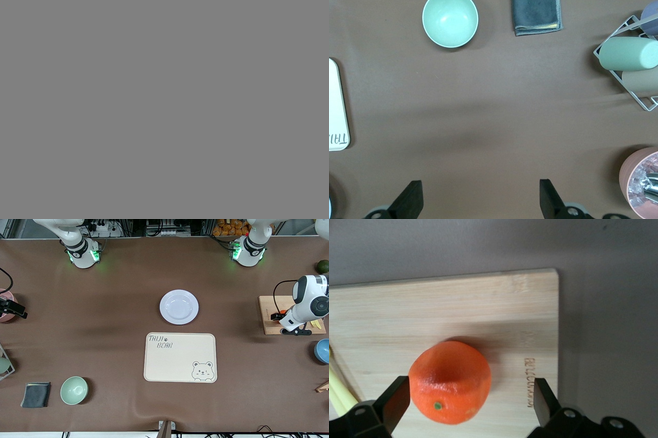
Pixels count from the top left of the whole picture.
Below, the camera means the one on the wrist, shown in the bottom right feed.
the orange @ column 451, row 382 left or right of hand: left
